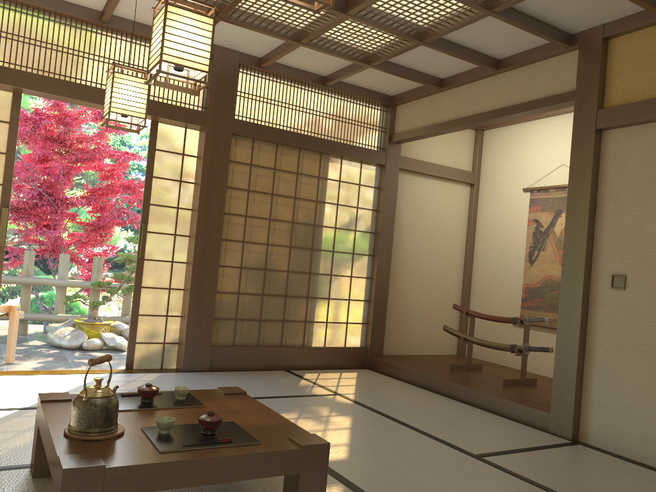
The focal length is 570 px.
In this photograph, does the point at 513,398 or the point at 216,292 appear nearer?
the point at 513,398

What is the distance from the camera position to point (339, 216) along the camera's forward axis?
6037mm

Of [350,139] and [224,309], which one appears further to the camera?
[350,139]

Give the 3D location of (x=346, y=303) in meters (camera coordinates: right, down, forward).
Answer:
(0.20, 0.62, 6.11)

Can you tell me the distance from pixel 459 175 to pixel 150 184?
3.60 metres

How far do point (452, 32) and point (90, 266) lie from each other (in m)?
5.90

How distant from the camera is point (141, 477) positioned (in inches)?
76.0

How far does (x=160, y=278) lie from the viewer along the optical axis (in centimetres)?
519

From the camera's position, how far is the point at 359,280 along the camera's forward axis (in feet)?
20.3

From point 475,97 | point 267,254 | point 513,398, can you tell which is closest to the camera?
point 513,398

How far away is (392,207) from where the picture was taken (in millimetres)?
6277

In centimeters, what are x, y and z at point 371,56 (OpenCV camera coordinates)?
(38, -169, 505)

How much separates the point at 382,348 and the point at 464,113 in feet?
8.60

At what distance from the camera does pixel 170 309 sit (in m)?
5.24

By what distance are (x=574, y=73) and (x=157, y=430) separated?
391 centimetres

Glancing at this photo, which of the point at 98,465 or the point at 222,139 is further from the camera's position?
the point at 222,139

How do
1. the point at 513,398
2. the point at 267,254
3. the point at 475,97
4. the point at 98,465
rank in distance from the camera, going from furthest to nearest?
1. the point at 267,254
2. the point at 475,97
3. the point at 513,398
4. the point at 98,465

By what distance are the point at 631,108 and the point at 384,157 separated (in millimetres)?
2765

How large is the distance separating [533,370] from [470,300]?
1.18m

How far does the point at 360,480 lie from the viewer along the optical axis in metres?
2.87

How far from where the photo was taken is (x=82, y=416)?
212 cm

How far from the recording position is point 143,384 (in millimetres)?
4500

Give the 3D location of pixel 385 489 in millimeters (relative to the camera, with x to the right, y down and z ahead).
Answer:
(282, 1195, 2793)
